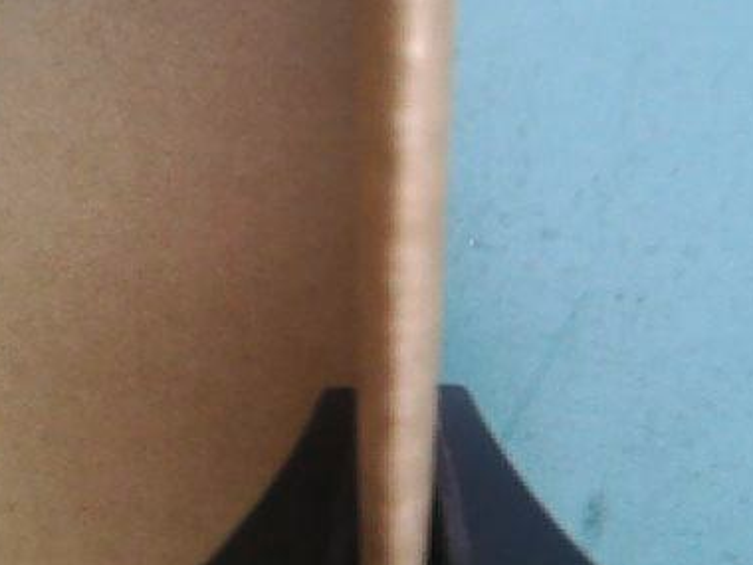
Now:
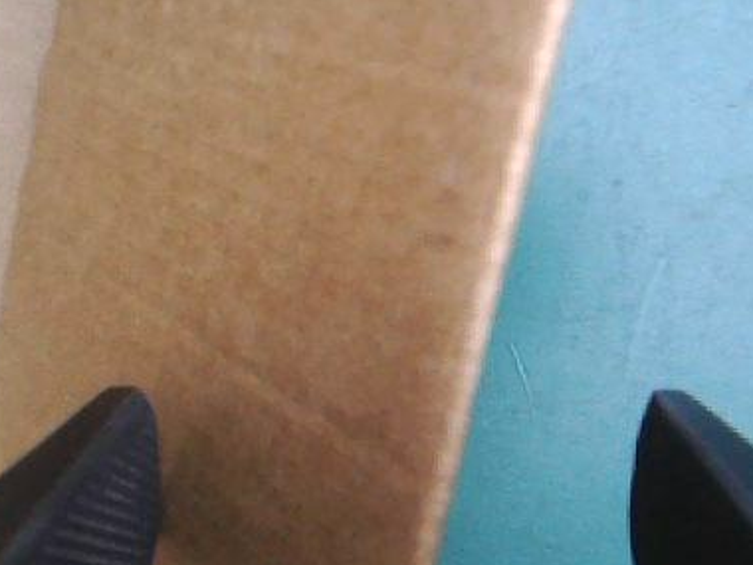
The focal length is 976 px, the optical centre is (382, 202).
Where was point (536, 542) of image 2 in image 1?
out of view
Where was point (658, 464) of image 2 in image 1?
on the gripper
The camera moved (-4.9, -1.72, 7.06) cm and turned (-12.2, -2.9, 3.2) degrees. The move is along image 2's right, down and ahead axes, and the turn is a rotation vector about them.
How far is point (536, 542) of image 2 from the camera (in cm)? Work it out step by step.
Same point in image 1: out of view, so can't triangulate
Depth by eye ≈ 20.9 cm
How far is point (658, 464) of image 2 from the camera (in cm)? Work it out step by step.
Same point in image 1: it moves with the camera, so can't triangulate
Depth by eye ≈ 11.1 cm
